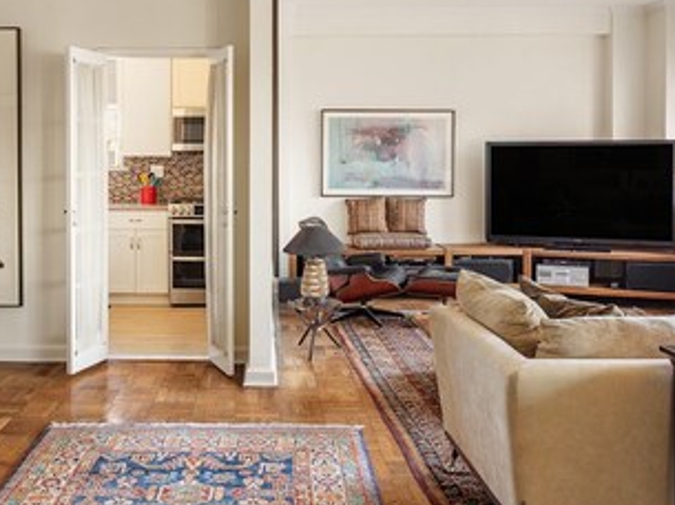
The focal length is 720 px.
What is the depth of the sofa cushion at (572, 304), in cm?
261.4
